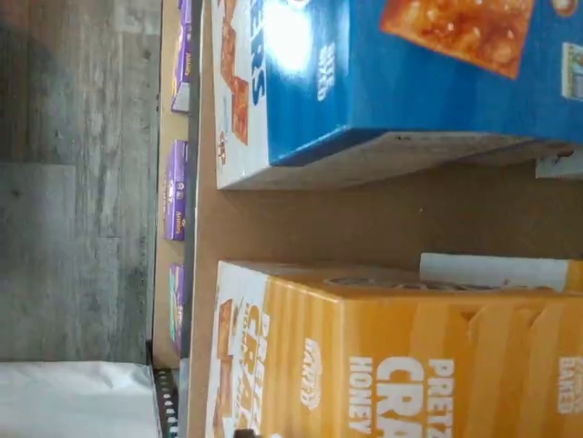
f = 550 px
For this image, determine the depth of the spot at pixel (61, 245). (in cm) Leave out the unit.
97.0
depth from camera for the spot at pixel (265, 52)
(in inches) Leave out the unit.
7.8
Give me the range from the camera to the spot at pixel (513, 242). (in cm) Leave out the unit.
38.5
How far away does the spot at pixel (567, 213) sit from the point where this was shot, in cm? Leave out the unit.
39.7
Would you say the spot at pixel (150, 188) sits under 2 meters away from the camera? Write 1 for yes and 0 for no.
1
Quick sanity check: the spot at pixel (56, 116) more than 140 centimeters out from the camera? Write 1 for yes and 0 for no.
0
